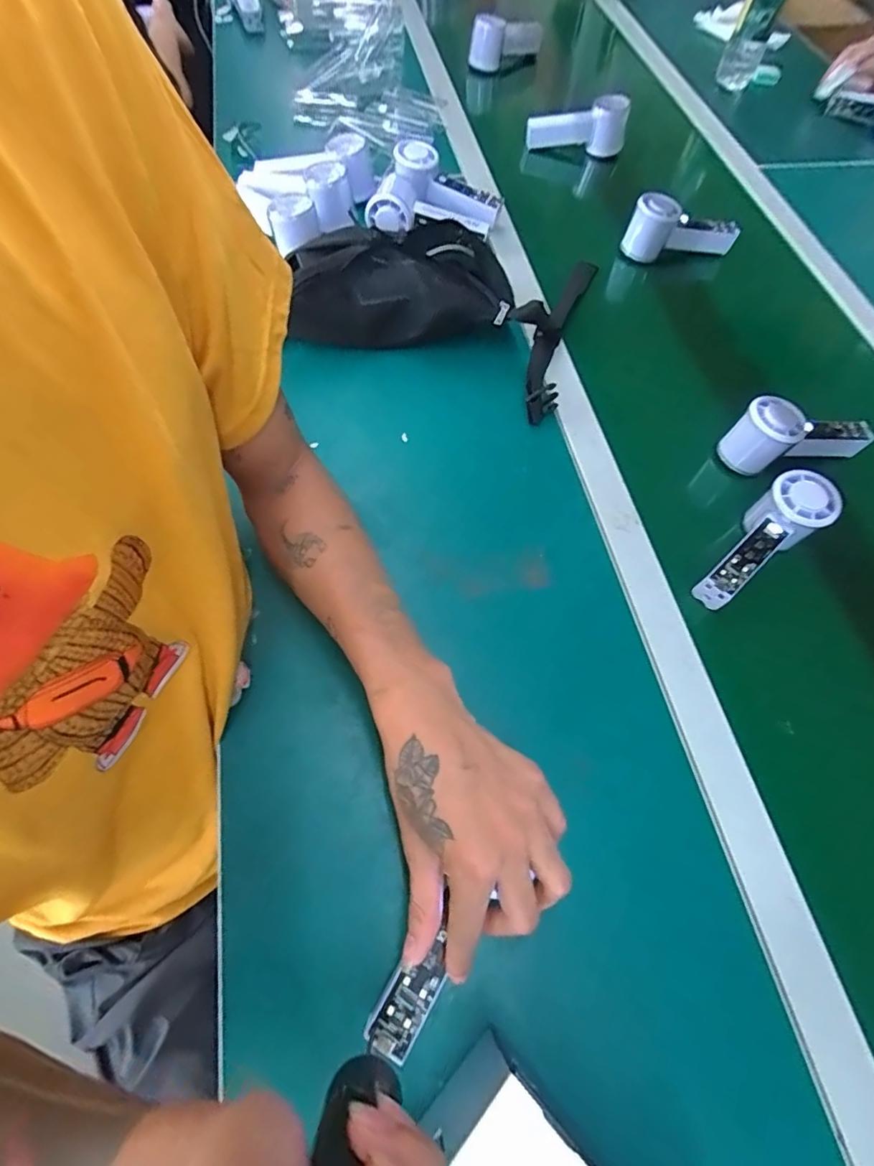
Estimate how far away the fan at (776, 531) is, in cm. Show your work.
Edge pixels: (690, 594), (834, 485)
Physical size ≈ 16.3 cm
Size in pixels = √((834 - 690)² + (594 - 485)²) = 181 px
Focal length ≈ 510 px
Distance = focal length · physical size / size in pixels = 510 · 16.3 / 181 = 45.9 cm
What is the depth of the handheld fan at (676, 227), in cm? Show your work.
Edge pixels: (625, 230), (740, 230)
Physical size ≈ 15.2 cm
Size in pixels = 740 - 625 = 115 px
Distance = focal length · physical size / size in pixels = 510 · 15.2 / 115 = 67.4 cm
